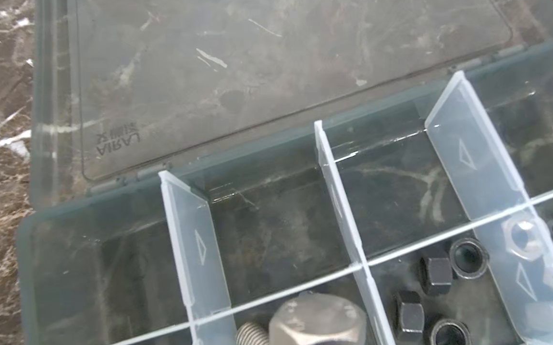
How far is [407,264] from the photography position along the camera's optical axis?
0.572ft

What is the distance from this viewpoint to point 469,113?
14.0cm

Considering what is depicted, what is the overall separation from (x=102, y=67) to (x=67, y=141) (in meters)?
0.053

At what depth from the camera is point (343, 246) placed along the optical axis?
0.183 m

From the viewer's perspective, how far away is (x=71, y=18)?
0.262 meters

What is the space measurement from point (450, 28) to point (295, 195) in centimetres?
15.1

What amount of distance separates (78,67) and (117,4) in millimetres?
53

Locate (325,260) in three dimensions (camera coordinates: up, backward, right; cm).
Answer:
(-4.8, -18.3, 2.9)

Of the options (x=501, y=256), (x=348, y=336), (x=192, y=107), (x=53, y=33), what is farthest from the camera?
(x=53, y=33)

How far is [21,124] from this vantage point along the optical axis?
24.4cm

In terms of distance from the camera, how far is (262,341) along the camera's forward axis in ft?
0.549

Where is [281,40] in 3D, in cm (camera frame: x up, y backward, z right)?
(8.5, -23.1, 0.5)

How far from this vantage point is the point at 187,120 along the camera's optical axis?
0.224m

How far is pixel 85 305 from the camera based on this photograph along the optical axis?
18.6cm

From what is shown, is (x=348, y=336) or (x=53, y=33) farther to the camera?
(x=53, y=33)

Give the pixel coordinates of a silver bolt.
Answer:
(316, 334)

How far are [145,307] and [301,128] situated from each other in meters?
0.131

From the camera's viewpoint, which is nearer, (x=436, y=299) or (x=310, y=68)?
(x=436, y=299)
